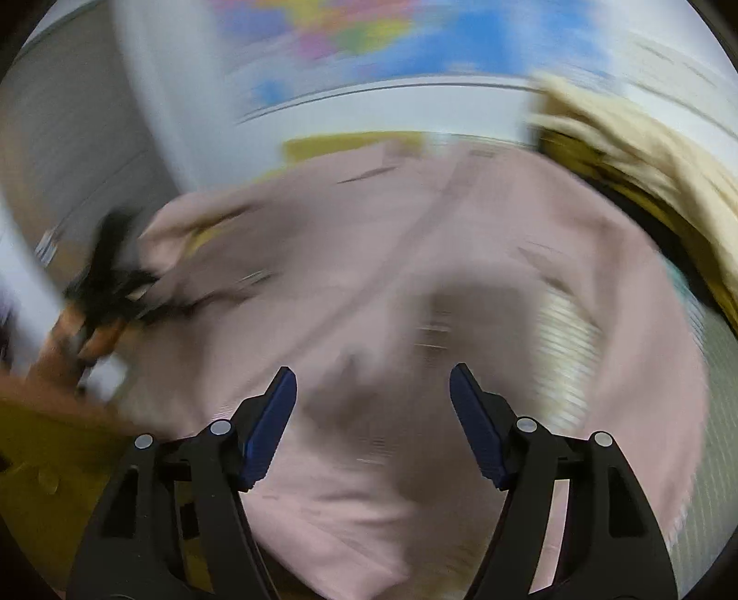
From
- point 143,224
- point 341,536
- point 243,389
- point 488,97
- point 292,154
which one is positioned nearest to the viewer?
point 341,536

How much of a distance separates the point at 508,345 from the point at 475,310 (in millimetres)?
40

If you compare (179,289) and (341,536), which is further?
(179,289)

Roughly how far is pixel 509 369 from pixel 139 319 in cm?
34.0

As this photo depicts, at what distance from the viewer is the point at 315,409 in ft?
0.615

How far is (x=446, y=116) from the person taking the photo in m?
0.422

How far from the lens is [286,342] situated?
0.777 ft

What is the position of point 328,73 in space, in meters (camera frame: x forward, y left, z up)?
(0.472, 0.085, 0.491)

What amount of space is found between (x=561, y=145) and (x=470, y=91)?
0.633 feet

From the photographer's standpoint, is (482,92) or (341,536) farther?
(482,92)

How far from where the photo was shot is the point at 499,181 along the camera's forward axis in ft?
0.976

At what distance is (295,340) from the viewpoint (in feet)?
0.778

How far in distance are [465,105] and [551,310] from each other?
386 millimetres

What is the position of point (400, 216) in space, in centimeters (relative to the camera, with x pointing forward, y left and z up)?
(32.5, -3.7, 9.9)

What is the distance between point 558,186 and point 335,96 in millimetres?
507

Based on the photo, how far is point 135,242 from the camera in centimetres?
109.5

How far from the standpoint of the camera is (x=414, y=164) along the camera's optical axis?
437mm

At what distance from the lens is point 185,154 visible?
110.2 centimetres

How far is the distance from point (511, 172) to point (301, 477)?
0.368 m

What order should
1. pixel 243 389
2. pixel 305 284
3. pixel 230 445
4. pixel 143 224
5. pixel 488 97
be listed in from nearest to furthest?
1. pixel 230 445
2. pixel 243 389
3. pixel 305 284
4. pixel 488 97
5. pixel 143 224

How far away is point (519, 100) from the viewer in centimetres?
32.1

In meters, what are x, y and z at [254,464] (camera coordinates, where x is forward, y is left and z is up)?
(0.067, 0.032, -0.047)

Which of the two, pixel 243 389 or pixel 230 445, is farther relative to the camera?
pixel 243 389
